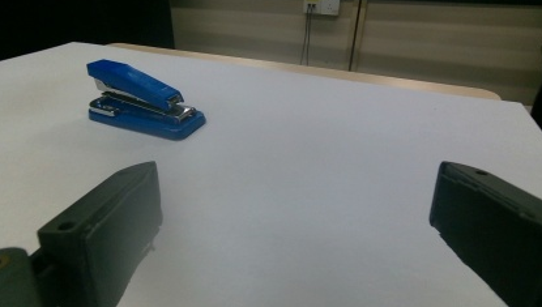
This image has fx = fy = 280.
**Identify whichever of point 336,132 and point 135,173 lies farther from the camera.**
point 336,132

**Estimate the extra distance from the camera to the stapler at 144,99 compared with point 502,201. I need it in metres. Number only.**
0.220

**How far is point 310,152 from me, looking through this camera? I need it in metres. Number only.**
0.262

